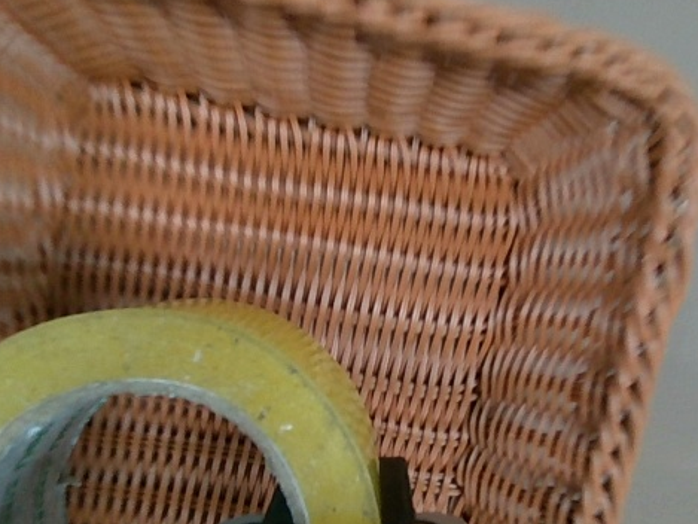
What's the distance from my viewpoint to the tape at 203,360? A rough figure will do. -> The depth is 11 cm.
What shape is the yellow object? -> It is a round ring with a hole in the middle.
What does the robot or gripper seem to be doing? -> Probably picking up or placing a tape roll in a basket
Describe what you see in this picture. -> A woven, orange-brown basket fills most of the view, with a plain grey surface beyond its rim. A roll of yellow tape is at the lower left, partly cut off by the edge of the photo. Some dark parts, probably of the gripper, show at the bottom.
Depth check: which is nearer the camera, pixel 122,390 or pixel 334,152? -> Pixel 122,390, by the look of it.
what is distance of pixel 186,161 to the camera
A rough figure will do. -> The depth is 22 cm.
